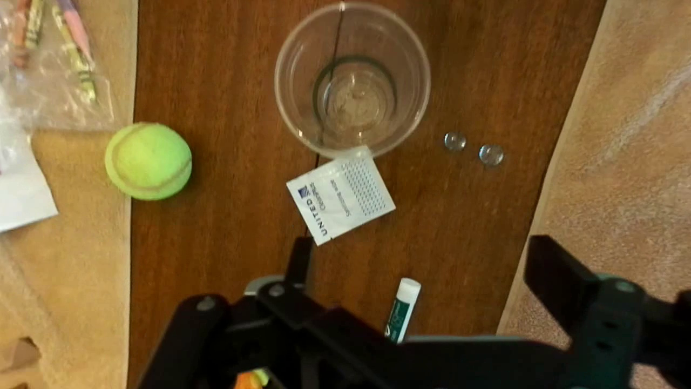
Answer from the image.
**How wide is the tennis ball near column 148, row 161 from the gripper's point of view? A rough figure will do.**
It's about 7 cm across.

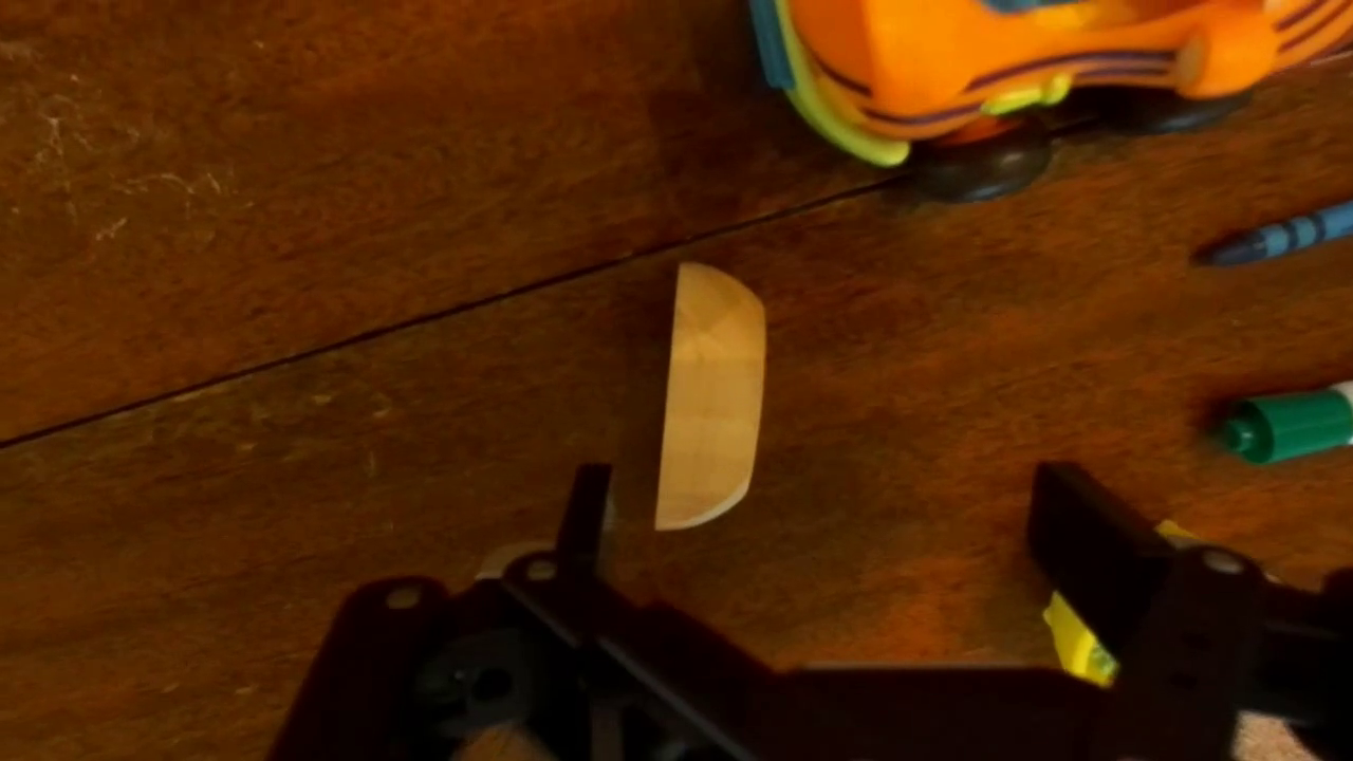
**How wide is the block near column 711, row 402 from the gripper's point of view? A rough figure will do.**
It's about 2 cm across.

